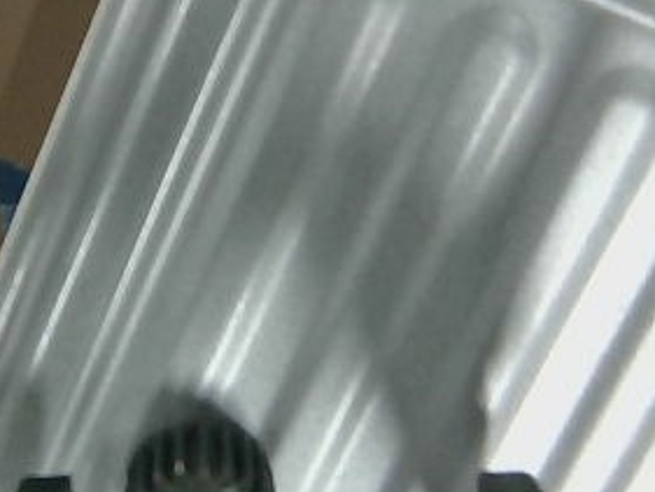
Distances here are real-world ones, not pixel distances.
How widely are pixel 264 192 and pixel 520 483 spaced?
0.054 m

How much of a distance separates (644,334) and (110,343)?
0.074 meters

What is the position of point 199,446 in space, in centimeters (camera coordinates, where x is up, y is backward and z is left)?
(-2.7, -15.0, 1.8)

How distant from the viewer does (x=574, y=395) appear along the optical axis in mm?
159

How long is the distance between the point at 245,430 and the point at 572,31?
70mm

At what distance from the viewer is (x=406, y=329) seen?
0.154 metres

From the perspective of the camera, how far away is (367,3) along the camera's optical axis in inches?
5.47

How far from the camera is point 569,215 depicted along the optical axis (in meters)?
0.151

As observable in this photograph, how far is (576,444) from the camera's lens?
162 mm

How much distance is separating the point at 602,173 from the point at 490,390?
0.034 meters

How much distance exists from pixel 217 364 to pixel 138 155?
0.106ft

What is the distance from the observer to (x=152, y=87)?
13.9 cm

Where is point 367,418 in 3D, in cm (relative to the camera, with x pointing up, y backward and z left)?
(-2.4, -15.8, -0.5)

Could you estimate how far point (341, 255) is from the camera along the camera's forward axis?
15.0 cm

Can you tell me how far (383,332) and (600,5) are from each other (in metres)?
0.052

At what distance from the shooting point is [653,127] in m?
0.148

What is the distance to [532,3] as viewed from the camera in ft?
0.463

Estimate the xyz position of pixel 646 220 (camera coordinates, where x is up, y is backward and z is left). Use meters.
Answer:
(0.004, -0.152, -0.043)
